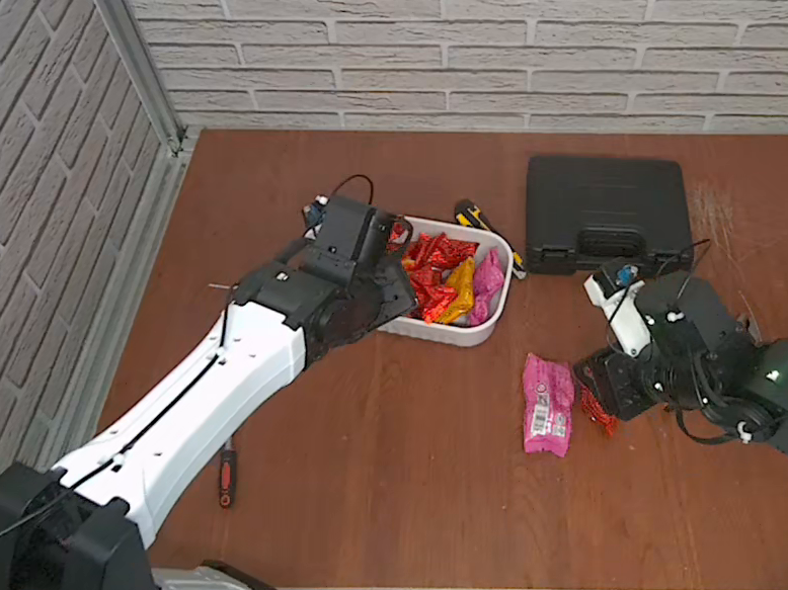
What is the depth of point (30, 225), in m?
0.888
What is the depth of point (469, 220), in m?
1.106
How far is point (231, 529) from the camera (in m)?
0.834
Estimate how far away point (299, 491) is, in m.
0.861
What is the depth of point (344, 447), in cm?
90.5
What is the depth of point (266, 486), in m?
0.873
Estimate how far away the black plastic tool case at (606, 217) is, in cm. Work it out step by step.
Actual size ≈ 23.7 cm
Opposite edges: (525, 217), (688, 217)
Size in the image = 688 - 525 = 163 px
Focal length ≈ 730 px
Distance = focal length × actual size / size in the image = 730 × 23.7 / 163 = 106.1 cm
